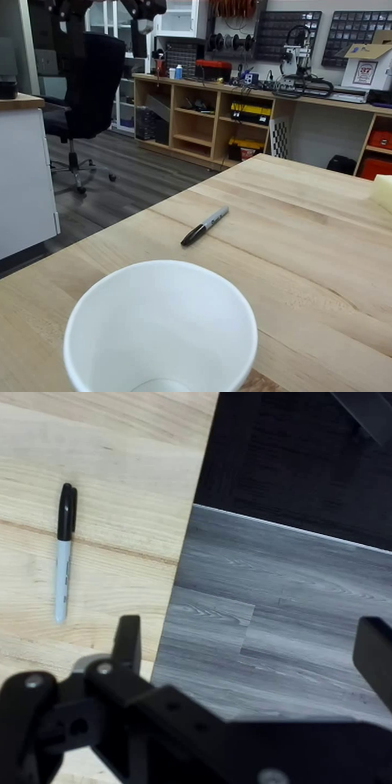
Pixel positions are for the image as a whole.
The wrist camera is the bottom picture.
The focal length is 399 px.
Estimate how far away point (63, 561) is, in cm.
37.1
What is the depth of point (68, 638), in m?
0.410
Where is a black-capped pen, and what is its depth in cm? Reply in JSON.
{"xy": [63, 555], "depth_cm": 36.9}
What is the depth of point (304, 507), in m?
1.224
